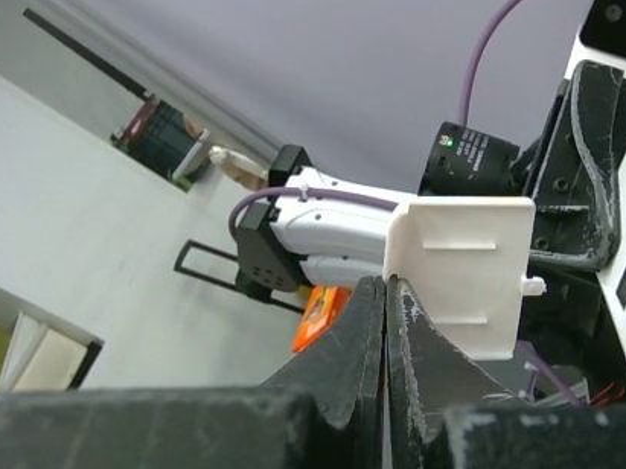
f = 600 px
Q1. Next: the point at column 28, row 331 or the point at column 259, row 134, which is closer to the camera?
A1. the point at column 259, row 134

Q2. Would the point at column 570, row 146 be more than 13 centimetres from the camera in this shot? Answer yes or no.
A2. yes

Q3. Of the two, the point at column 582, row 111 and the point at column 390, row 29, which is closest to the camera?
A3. the point at column 582, row 111

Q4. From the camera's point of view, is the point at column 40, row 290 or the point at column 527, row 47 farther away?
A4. the point at column 40, row 290

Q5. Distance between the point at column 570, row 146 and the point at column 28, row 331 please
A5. 234.2 centimetres

